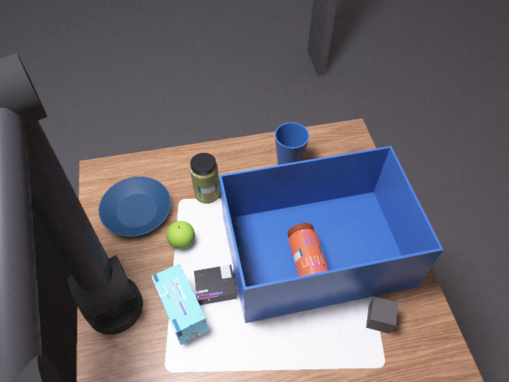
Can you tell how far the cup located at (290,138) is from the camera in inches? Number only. 46.3
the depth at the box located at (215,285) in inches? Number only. 38.9
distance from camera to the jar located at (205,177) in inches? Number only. 41.3
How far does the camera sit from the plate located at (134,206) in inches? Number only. 44.5
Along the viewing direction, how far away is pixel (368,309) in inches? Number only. 38.7
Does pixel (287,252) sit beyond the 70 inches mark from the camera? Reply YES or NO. NO.
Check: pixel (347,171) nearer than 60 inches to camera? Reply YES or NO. YES.
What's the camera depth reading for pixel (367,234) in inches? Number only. 42.9
